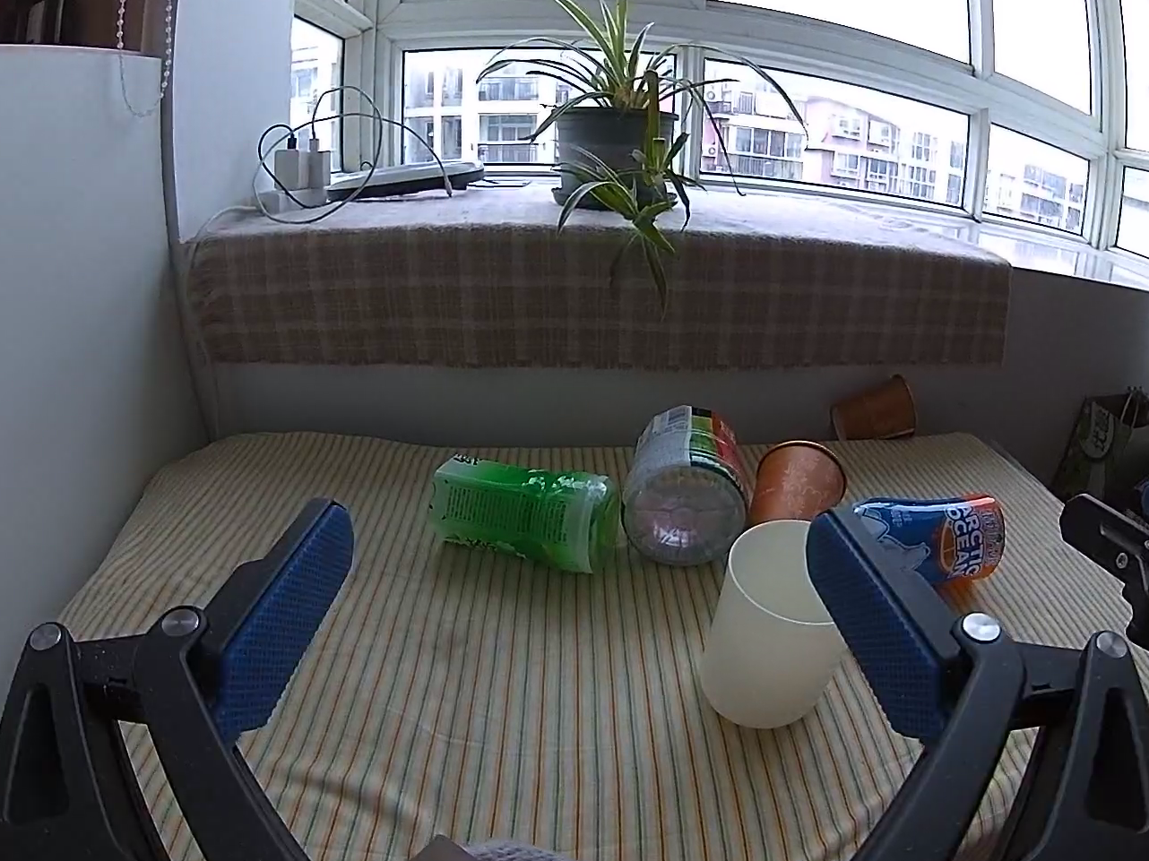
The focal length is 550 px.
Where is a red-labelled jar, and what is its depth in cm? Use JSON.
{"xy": [686, 497], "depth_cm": 33.0}
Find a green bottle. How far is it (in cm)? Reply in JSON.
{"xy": [529, 515], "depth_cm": 32.7}
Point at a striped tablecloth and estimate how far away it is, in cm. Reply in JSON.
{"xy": [484, 681], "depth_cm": 25.9}
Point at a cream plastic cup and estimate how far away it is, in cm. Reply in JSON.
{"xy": [766, 632], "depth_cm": 20.2}
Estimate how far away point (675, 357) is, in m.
0.517
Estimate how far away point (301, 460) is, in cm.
44.1
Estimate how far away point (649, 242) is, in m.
0.431
